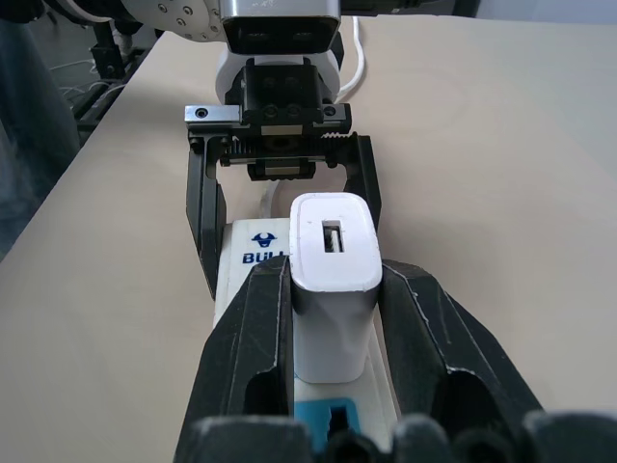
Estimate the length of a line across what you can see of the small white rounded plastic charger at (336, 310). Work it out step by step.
Real size ≈ 5.6 cm
Edge pixels: (333, 193), (339, 383)
Size in pixels = √((339 − 333)² + (383 − 193)²) = 190 px
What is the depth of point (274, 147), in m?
0.182
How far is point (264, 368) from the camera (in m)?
0.059
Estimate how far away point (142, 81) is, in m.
0.345
